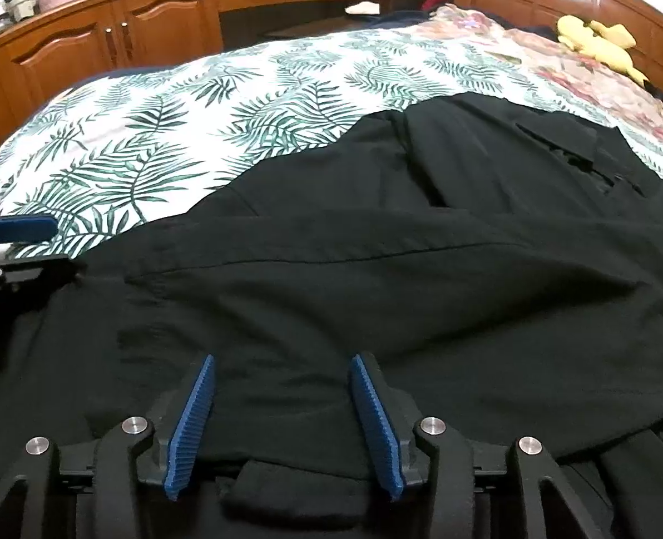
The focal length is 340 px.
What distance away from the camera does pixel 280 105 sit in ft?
1.07

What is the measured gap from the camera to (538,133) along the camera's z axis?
1.025 feet

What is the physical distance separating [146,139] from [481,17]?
5.124ft

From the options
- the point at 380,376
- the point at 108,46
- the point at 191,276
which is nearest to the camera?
the point at 380,376

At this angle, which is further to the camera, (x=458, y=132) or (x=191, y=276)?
(x=458, y=132)

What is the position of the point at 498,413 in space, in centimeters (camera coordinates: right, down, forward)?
(6.0, 4.9, 10.3)

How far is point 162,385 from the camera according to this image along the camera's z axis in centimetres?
10.7

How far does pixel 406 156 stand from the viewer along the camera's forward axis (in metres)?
0.24

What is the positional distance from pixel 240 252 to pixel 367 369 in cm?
7.0

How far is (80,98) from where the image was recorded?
384 millimetres

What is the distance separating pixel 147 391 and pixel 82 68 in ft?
3.44

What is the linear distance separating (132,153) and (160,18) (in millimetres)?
928

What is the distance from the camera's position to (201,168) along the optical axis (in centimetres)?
22.8

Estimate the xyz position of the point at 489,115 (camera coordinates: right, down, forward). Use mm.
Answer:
(156, -145, 280)

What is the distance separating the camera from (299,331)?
12.0 centimetres

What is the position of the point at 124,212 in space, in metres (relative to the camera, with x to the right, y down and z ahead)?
(-0.128, -0.037, 0.184)

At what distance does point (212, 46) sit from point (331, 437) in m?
1.28

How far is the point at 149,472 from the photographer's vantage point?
5.6 centimetres

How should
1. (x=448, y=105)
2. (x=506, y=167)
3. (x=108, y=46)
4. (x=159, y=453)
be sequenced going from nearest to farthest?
(x=159, y=453) → (x=506, y=167) → (x=448, y=105) → (x=108, y=46)

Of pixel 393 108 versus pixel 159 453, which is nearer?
pixel 159 453

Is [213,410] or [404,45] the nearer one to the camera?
[213,410]

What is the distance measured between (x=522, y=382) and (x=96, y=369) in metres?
0.17

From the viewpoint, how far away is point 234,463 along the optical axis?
0.295 ft
